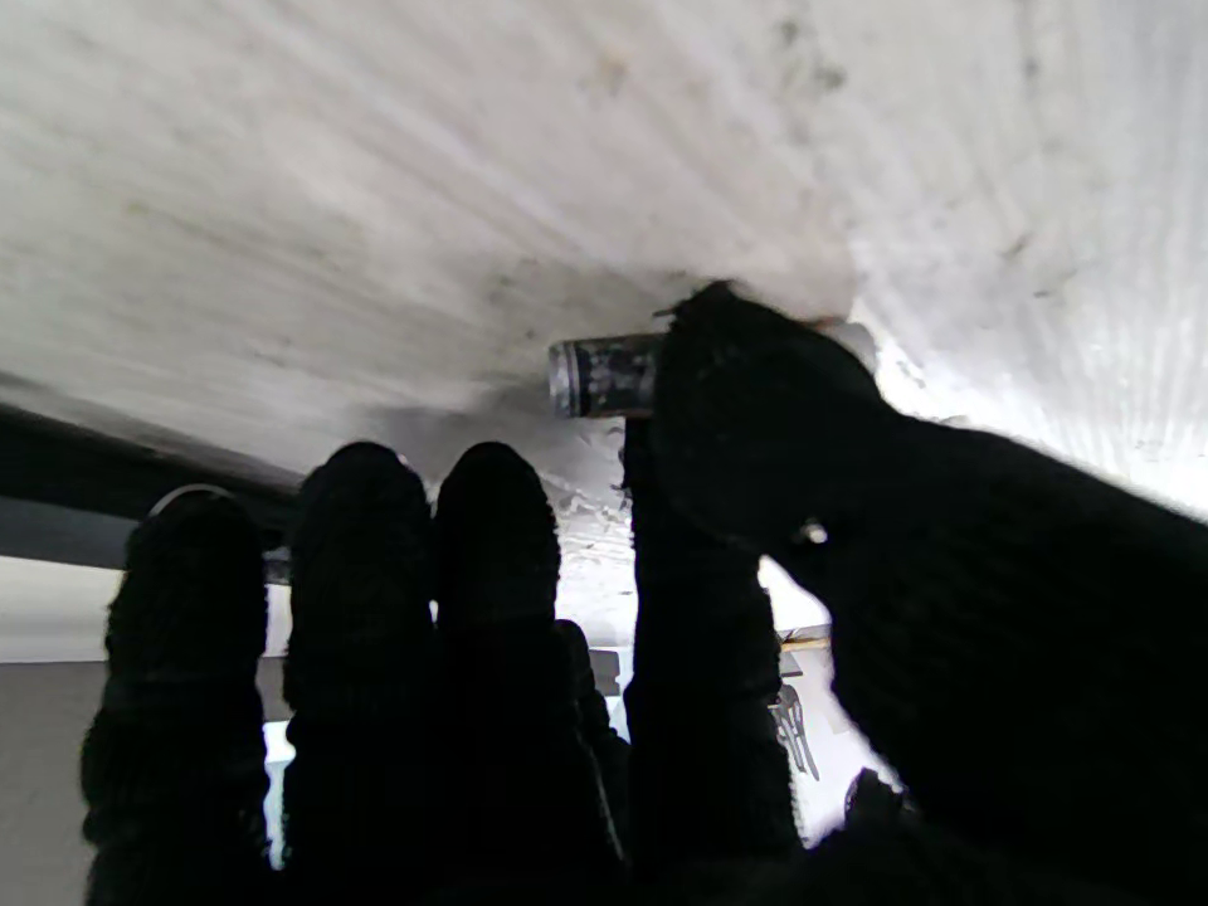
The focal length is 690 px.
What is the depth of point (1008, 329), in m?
0.100
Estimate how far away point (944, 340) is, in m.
0.102
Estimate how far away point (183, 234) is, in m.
0.064
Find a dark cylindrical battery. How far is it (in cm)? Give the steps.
Position in the image: (603, 376)
Edges: (605, 338), (607, 418)
Apparent size = √((607 − 605)² + (418 − 338)²) = 80 px
Actual size ≈ 1.0 cm
Distance = focal length × actual size ÷ apparent size = 690 × 1.0 ÷ 80 = 8.6 cm
